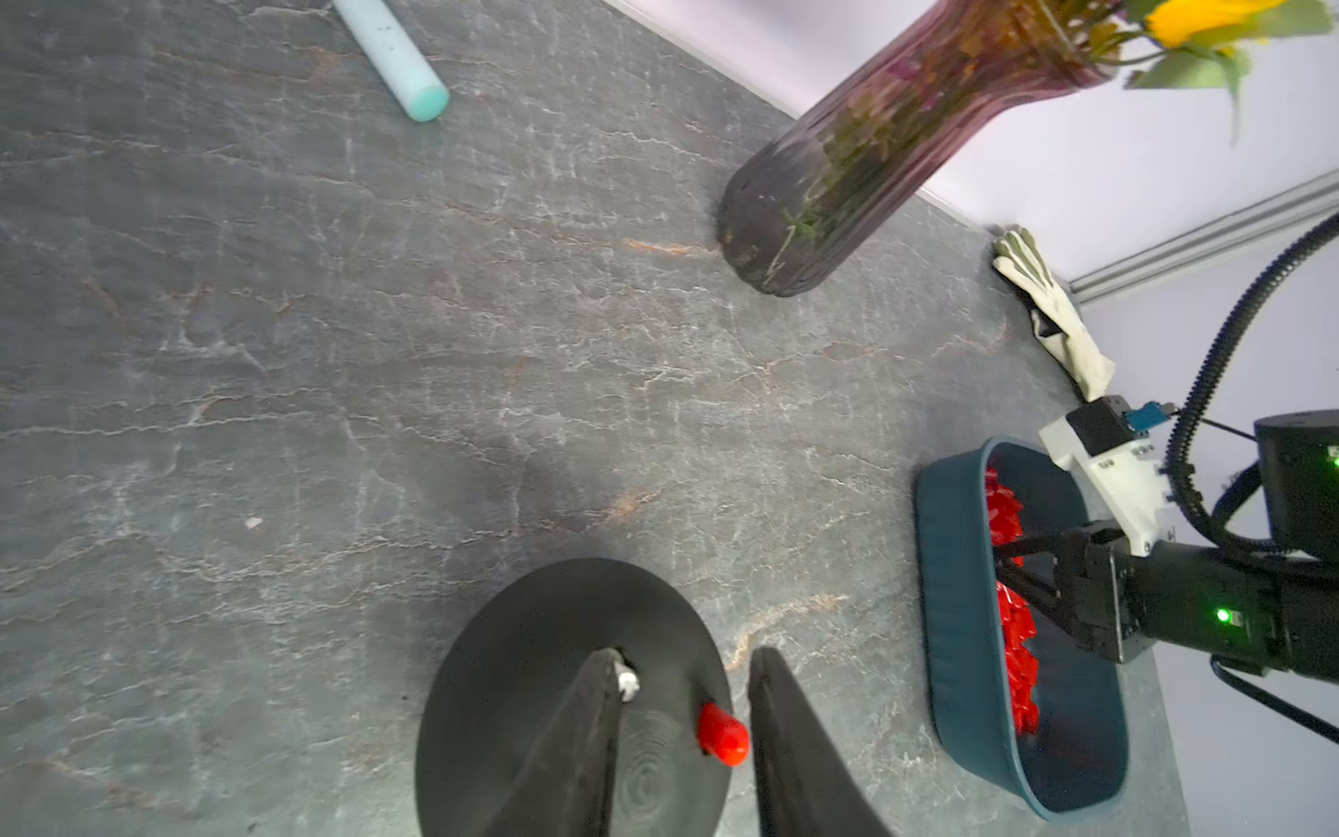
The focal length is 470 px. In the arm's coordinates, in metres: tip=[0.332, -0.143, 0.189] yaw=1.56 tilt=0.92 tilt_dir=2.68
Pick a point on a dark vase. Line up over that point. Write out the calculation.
Dark vase: pixel (983, 56)
Where the gripper would land: (562, 641)
Offset right in the image ≈ 0.147 m
Offset up in the image ≈ 0.234 m
Image right, in the arm's axes = (cos(yaw), sin(yaw)) = (cos(1.56), sin(1.56)) = (0.011, 1.000)
Image up, in the arm's axes = (-sin(yaw), cos(yaw)) = (-1.000, 0.011)
Move = offset right · image right + offset up · image up = 0.147 · (0.011, 1.000) + 0.234 · (-1.000, 0.011) = (-0.232, 0.150) m
Target = tip + move = (0.332, -0.143) + (-0.232, 0.150) = (0.100, 0.007) m
Length of the move = √((-0.232)² + 0.150²) = 0.276 m
Lined up before moving (within 0.02 m)? 0.276 ≥ 0.02, so no
